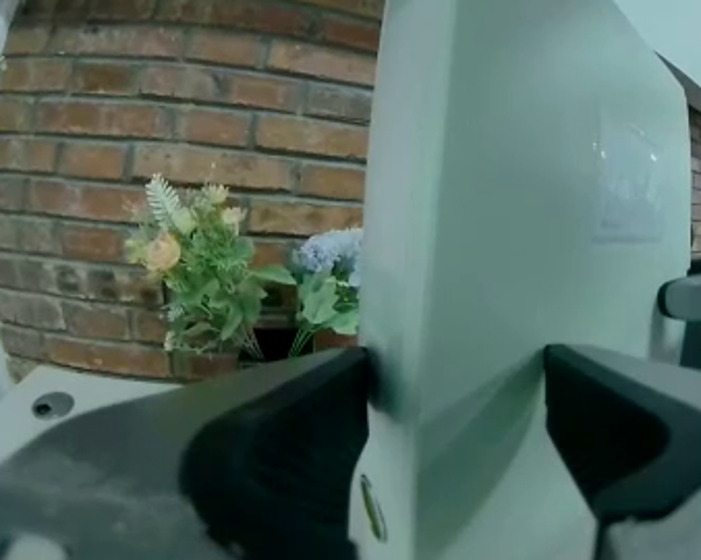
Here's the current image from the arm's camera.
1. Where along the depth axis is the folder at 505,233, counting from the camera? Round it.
It's 6 cm away.
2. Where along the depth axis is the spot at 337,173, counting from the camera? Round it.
That's 45 cm.
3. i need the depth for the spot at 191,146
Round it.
Looks like 41 cm.
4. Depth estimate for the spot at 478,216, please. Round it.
Roughly 5 cm from the viewpoint.
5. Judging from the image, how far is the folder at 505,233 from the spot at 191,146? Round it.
Around 46 cm.
